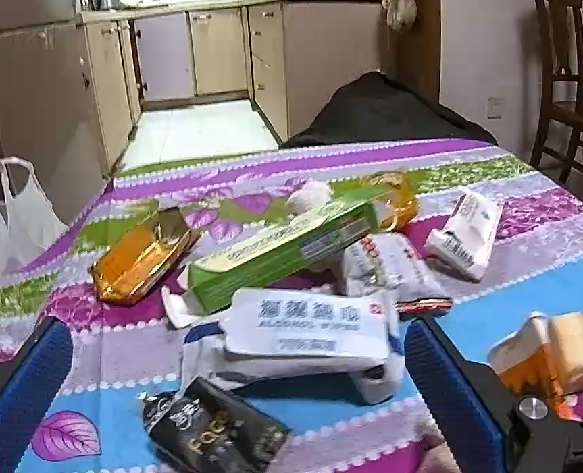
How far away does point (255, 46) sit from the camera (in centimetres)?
230.5

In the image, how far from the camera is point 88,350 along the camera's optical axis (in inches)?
10.26

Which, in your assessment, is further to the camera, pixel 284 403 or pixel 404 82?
pixel 404 82

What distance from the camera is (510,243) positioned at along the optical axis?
36.4cm

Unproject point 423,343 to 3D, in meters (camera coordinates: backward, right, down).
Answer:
(-0.106, 0.036, 0.029)

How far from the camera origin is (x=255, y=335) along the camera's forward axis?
23.2cm

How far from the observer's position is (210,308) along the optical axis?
0.286 m

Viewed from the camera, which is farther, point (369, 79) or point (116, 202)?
point (369, 79)

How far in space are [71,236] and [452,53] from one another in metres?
1.521

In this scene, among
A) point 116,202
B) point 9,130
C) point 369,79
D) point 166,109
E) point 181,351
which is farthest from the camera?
point 166,109

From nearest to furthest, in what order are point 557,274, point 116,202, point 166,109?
point 557,274 < point 116,202 < point 166,109

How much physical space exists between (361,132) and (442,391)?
1.337 metres

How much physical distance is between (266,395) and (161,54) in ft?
10.090

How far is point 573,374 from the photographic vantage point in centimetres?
20.6

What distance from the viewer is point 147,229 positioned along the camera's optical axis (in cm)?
34.4

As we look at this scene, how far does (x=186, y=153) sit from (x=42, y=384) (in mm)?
2153

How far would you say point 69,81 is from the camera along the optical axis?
1.011m

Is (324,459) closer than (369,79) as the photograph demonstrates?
Yes

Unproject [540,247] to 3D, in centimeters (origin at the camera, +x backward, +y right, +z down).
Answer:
(-35.6, 24.6, 1.6)

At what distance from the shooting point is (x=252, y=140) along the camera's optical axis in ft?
7.479

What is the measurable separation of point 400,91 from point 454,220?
1331 mm

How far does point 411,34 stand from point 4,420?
1.777 meters

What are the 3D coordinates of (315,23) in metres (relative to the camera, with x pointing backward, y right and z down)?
(-1.549, 0.120, -0.871)
